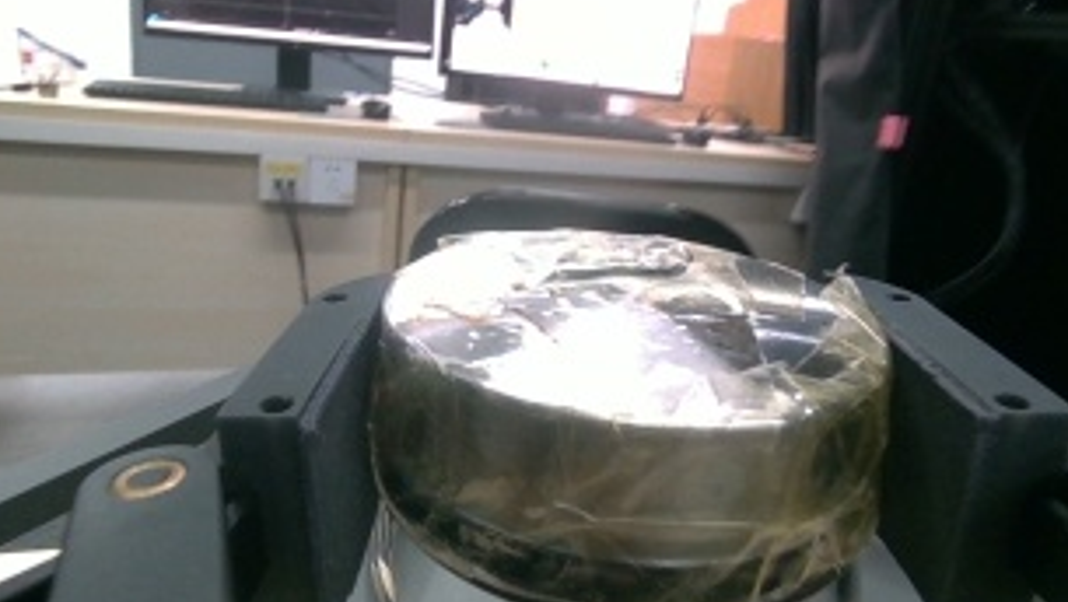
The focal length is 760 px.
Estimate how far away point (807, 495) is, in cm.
7.0
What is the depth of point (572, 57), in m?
1.801
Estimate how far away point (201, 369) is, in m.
1.506
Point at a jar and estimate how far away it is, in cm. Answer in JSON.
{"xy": [632, 393], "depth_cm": 7.0}
